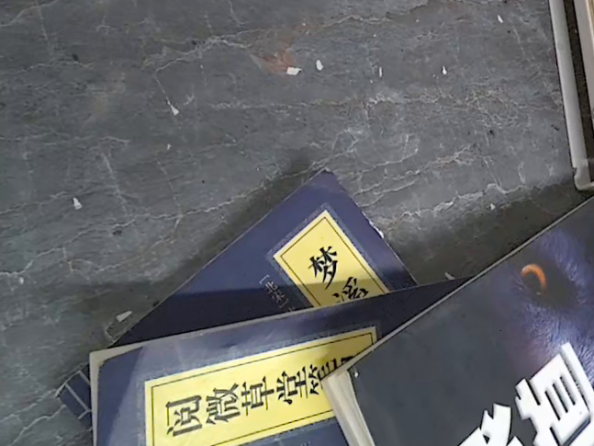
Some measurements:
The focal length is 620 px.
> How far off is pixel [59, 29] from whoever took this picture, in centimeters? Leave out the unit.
30.8
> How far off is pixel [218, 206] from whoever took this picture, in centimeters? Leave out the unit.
30.4
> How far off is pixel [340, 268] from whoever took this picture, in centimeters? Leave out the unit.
29.5
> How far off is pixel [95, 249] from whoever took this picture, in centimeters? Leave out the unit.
29.2
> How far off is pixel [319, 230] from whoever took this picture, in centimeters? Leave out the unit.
29.6
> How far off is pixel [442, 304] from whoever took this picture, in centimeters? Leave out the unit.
27.1
